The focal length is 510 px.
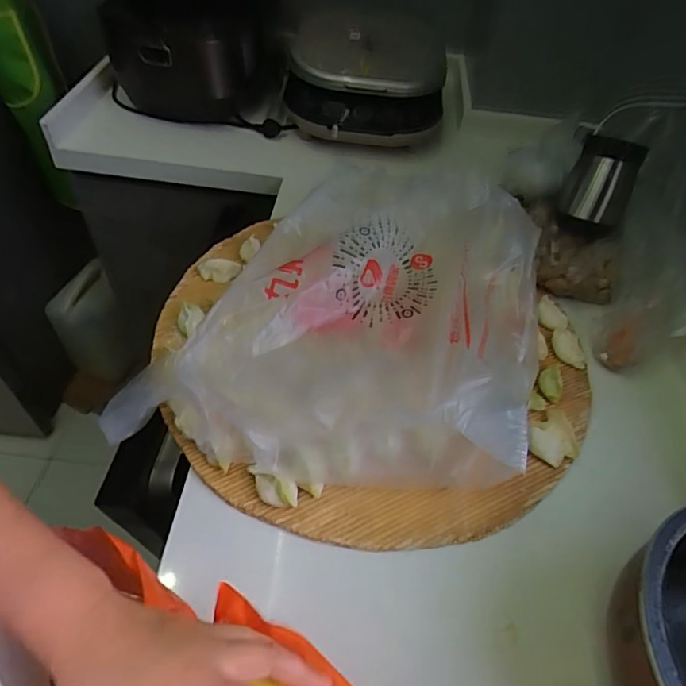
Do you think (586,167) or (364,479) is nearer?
(364,479)

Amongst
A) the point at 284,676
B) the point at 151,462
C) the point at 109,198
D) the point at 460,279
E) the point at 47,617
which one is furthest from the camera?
the point at 109,198

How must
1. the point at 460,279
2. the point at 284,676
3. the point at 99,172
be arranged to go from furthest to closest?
the point at 99,172 → the point at 460,279 → the point at 284,676

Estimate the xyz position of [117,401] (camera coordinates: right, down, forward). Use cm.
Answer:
(-23.6, 6.1, 53.0)

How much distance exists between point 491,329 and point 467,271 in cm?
7.2

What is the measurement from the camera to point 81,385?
1506 millimetres

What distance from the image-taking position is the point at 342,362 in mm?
512

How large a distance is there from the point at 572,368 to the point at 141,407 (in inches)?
20.33

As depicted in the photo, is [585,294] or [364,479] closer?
[364,479]

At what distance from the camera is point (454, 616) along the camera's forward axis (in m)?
0.50

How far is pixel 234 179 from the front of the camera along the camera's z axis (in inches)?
35.60

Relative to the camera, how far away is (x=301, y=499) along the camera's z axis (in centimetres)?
49.9

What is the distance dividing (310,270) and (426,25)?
2.540ft

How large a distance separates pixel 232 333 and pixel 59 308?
3.610 feet

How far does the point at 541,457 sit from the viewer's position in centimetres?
54.7

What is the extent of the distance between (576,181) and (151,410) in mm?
623

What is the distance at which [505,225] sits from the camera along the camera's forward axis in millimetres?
621

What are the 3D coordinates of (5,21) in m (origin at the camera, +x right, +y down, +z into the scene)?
(-0.664, -0.634, 0.997)

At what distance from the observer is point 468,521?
0.51 meters

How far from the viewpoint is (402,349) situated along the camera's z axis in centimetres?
52.4

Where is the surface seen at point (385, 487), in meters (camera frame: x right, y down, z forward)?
(0.043, 0.146, 0.509)

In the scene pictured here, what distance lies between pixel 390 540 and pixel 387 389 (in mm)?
145

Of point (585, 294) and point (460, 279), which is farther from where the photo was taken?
point (585, 294)
